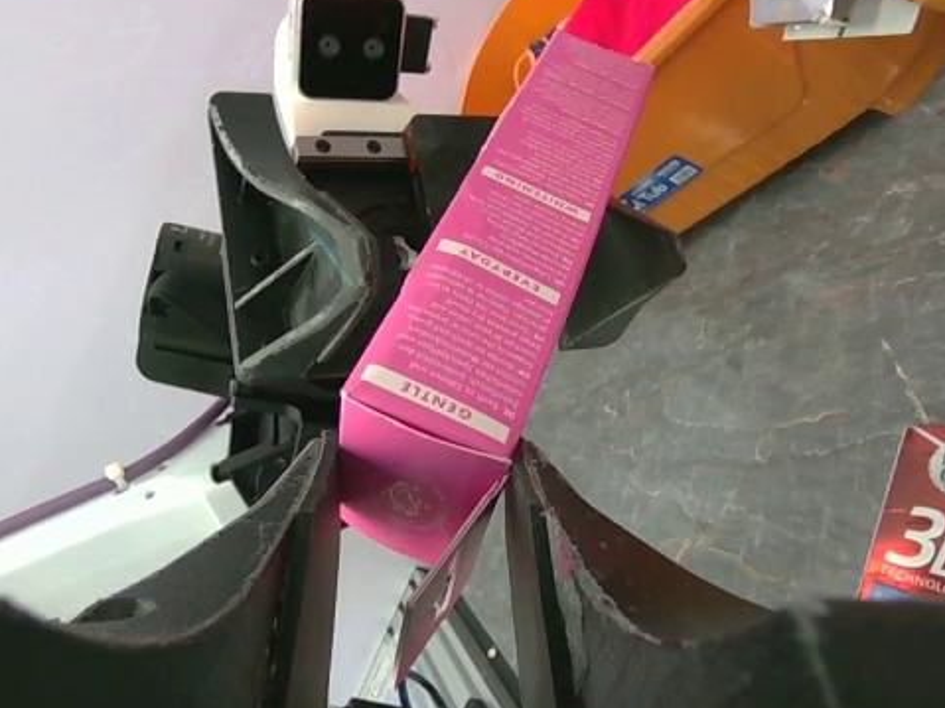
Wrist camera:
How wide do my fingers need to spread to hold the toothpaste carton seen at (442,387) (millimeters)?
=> About 30 mm across.
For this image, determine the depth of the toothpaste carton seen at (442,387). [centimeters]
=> Its depth is about 13.5 cm.
